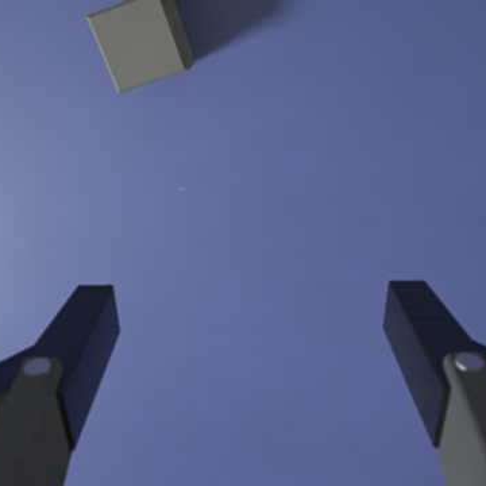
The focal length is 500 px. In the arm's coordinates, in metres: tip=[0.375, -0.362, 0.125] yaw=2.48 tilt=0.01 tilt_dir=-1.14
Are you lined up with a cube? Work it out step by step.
Cube: pixel (141, 42)
Where the gripper would land: (250, 172)
Error right in the picture ≈ -0.038 m
Error up in the picture ≈ 0.057 m
Picture right, in the arm's axes = (cos(yaw), sin(yaw)) = (cos(2.48), sin(2.48)) = (-0.789, 0.614)
Picture up, in the arm's axes = (-sin(yaw), cos(yaw)) = (-0.614, -0.789)
Move = error right * picture right + error up * picture up = -0.038 * (-0.789, 0.614) + 0.057 * (-0.614, -0.789) = (-0.005, -0.068) m
New position = tip + move = (0.375, -0.362) + (-0.005, -0.068) = (0.370, -0.430) m
Length of the move = sqrt((-0.005)^2 + (-0.068)^2) = 0.068 m
Lined up (within 0.02 m)? 0.068 >= 0.02, so no
